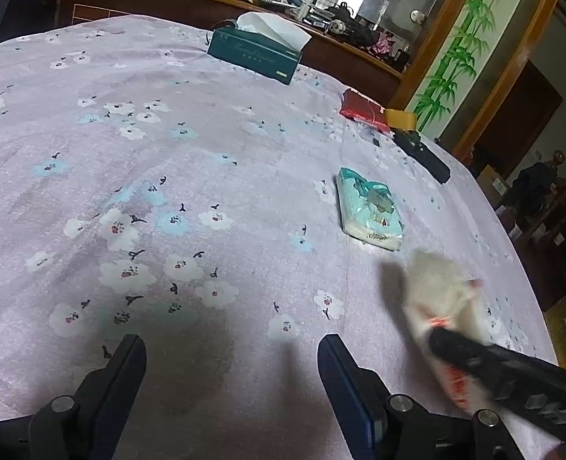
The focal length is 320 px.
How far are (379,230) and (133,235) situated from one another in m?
0.18

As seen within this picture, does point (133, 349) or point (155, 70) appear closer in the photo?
point (133, 349)

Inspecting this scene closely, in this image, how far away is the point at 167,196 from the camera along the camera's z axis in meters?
0.19

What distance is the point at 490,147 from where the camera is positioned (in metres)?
3.77

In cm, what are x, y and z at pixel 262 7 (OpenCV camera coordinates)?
(-3.0, -62.3, 73.3)

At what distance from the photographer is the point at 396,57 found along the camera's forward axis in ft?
2.55

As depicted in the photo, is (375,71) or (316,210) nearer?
(316,210)

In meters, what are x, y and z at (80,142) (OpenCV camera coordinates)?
(-0.146, -0.069, 0.195)

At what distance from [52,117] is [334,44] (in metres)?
0.74

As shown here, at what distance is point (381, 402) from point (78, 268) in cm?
14.3

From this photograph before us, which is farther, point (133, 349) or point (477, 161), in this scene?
point (477, 161)

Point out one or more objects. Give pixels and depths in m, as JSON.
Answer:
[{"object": "dark green tissue box", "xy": [256, 49], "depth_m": 0.451}, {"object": "black remote", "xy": [421, 156], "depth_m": 0.485}, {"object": "red packet", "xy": [362, 106], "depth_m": 0.524}, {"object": "teal pocket tissue pack", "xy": [369, 213], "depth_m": 0.247}, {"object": "flowered lilac tablecloth", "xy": [131, 145], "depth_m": 0.216}]

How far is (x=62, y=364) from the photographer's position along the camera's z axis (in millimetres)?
99

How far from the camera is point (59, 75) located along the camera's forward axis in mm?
255

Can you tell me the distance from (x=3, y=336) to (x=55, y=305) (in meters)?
0.03

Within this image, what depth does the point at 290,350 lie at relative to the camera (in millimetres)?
154

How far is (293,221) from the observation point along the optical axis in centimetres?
23.0

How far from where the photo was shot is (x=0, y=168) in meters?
0.15
